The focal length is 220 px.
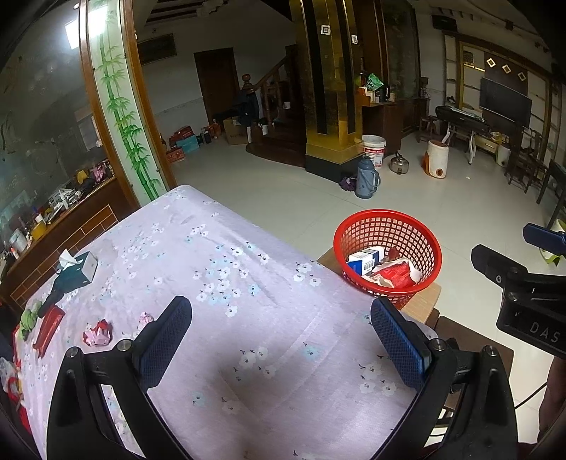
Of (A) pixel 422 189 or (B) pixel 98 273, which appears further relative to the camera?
(A) pixel 422 189

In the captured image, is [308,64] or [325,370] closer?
[325,370]

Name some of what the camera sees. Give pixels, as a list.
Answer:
- larger red-pink wrapper (97, 332)
- smaller pink scrap (146, 318)

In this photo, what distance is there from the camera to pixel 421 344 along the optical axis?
0.209 ft

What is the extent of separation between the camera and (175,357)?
0.889 feet

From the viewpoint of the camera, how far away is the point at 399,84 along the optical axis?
2.77 m

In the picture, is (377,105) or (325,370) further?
(377,105)

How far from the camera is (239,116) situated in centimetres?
291.2

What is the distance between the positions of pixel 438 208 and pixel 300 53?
74.80 inches

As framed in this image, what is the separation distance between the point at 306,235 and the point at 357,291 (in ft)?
4.13

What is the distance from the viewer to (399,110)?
6.995 feet

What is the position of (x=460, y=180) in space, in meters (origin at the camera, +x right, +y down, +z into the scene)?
(2.185, -0.665, 1.928)

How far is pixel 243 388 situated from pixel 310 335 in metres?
0.12

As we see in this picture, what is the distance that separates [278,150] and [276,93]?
106.4cm

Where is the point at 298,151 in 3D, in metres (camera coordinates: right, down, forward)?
(0.202, -0.998, 2.469)

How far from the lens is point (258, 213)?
1.85m

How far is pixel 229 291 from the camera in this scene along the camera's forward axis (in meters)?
0.36

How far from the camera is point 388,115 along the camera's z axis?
2.04 meters
